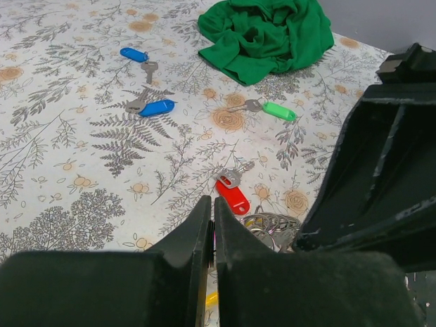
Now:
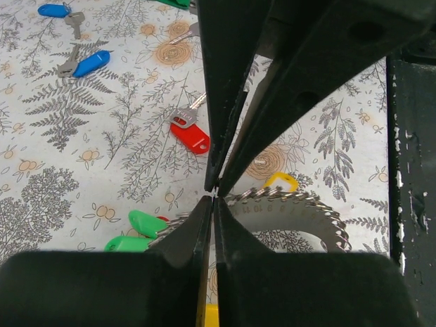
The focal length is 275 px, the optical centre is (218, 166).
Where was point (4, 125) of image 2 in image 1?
[69, 139]
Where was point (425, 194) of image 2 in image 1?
[427, 304]
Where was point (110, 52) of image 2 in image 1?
[175, 103]
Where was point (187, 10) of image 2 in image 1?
[245, 86]
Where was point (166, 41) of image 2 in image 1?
[223, 107]
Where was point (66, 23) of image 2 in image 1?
[141, 68]
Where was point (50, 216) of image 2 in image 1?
[93, 234]
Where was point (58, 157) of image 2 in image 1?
[111, 181]
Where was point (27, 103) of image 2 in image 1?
[93, 126]
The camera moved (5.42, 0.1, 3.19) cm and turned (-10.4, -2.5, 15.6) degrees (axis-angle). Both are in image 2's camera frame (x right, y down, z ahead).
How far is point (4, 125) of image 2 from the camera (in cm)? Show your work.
Match in image 1: (69, 139)
Lens distortion: small
Without the rotation = (69, 139) rotated by (10.4, 2.5, -15.6) degrees = (73, 129)
Shift in x = 73 - 4 = 69 px
Pixels from centre = 73 - 218 = -145 px
Depth = (focal length * move right - pixels from centre * move ahead) / shift = (275 * 5.42 - (-145) * 3.19) / 69 = (1490.5 - (-462.55)) / 69 = 1953.05 / 69 = 28.3 cm
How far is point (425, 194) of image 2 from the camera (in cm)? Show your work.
Match in image 1: (427, 304)
Lens distortion: small
Without the rotation = (427, 304) rotated by (10.4, 2.5, -15.6) degrees = (457, 191)
Shift in x = 457 - 425 = 32 px
Pixels from centre = 457 - 218 = 239 px
Depth = (focal length * move right - pixels from centre * move ahead) / shift = (275 * 5.42 - 239 * 3.19) / 32 = (1490.5 - 762.41) / 32 = 728.09 / 32 = 22.8 cm
